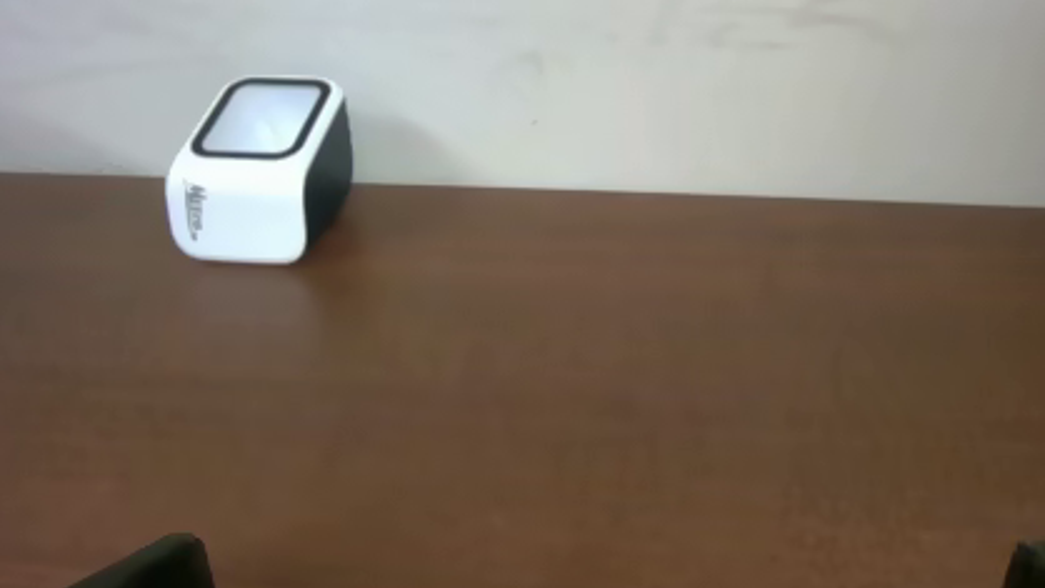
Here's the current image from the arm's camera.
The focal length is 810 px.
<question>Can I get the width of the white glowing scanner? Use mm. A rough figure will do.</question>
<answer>116 mm.</answer>
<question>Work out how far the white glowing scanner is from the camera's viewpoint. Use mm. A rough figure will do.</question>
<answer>499 mm.</answer>
